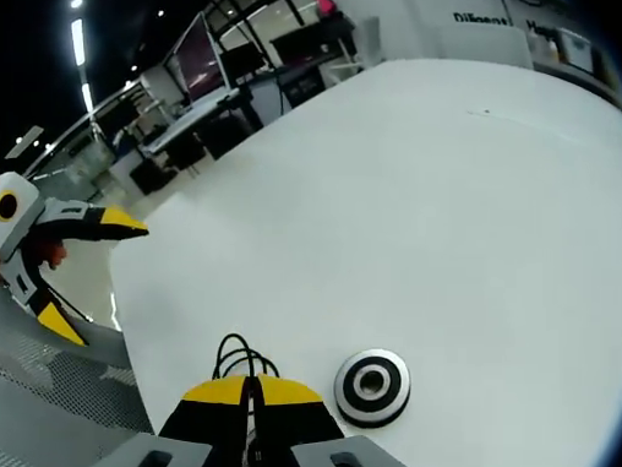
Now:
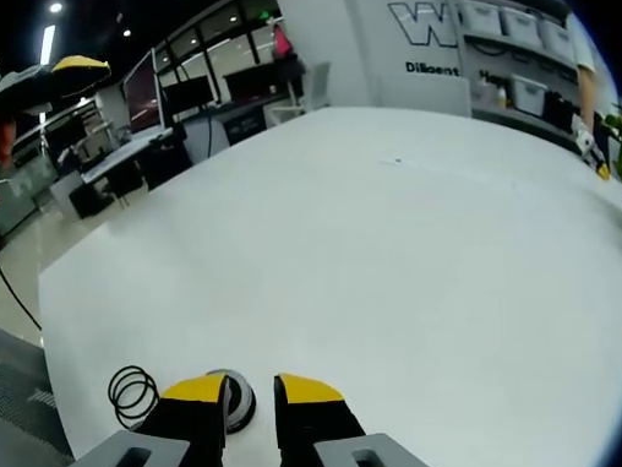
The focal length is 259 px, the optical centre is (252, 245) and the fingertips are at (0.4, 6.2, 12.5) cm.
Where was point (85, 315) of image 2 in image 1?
[166, 294]
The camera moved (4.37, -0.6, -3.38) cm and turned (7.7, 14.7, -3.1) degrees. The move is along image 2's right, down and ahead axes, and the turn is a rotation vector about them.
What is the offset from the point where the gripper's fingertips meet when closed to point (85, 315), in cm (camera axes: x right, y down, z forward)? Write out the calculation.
In image 1: (166, 294)
Lens distortion: too large to triangulate
Estimated depth ≈ 27.3 cm
Right of the camera ≈ -21.4 cm
Down from the camera ≈ 9.0 cm
Offset = (right, down, depth) - fingertips = (-21.4, 9.0, 27.3) - (0.4, 6.2, 12.5) = (-21.8, 2.8, 14.8) cm
Between the fingers? no
